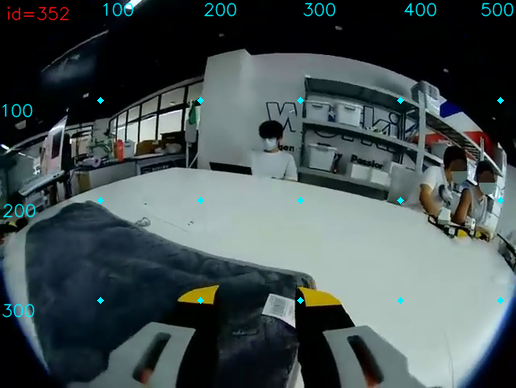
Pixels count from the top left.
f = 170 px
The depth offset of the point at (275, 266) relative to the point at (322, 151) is -59 inches.
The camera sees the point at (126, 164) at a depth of 62 inches.
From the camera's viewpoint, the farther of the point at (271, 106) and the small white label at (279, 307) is the point at (271, 106).
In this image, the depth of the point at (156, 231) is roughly 12 inches.
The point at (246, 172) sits 41 inches from the camera.
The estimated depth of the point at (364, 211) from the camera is 20 inches.
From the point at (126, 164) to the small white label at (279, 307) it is 90 inches.
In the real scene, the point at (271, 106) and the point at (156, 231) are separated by 95 inches, point to point.
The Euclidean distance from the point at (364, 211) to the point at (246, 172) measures 29 inches.
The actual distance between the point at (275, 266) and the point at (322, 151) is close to 70 inches.
